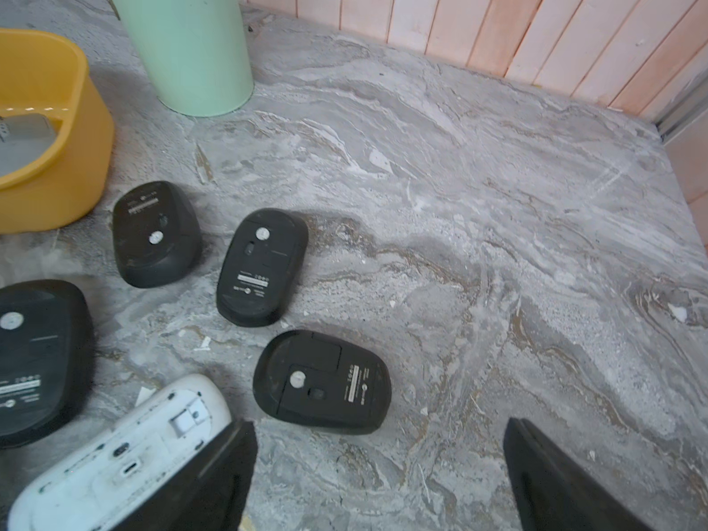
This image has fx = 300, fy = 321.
object width the oval black mouse at pixel column 264, row 257: 6cm
the oval black mouse at pixel column 264, row 257 span: 9cm
range to the oval black mouse at pixel column 264, row 257: 24cm
viewer distance to the yellow storage box: 27cm
